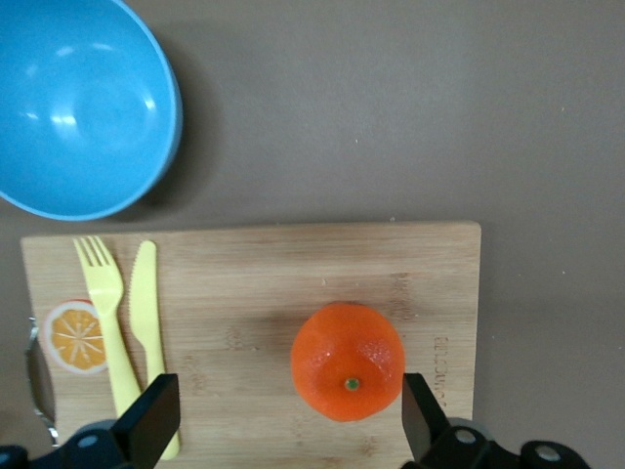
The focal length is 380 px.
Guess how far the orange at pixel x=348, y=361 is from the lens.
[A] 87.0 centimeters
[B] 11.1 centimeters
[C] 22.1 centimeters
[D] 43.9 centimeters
C
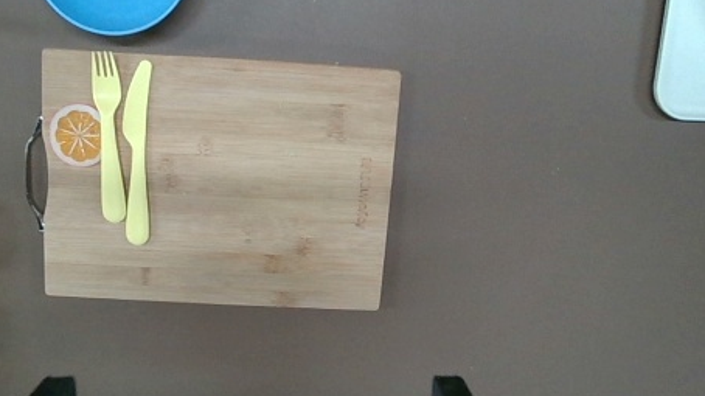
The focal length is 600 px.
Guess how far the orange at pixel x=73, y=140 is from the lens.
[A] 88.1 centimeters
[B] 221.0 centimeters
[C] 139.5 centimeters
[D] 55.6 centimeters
D
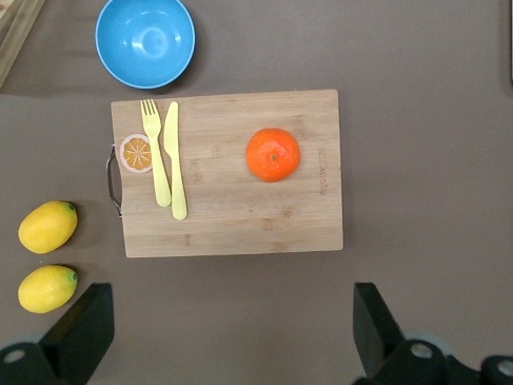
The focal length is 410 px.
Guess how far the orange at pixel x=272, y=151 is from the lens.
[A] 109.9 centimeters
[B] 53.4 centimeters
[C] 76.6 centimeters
B
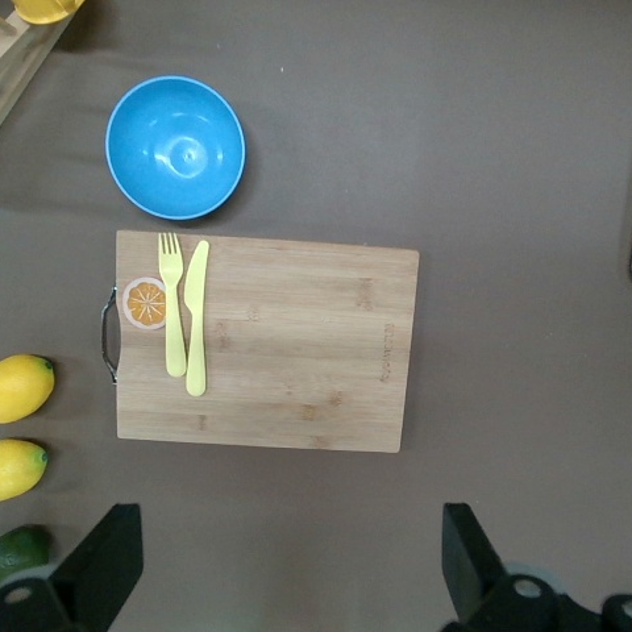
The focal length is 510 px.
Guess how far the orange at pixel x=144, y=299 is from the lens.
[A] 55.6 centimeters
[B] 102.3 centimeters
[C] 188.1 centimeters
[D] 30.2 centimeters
A
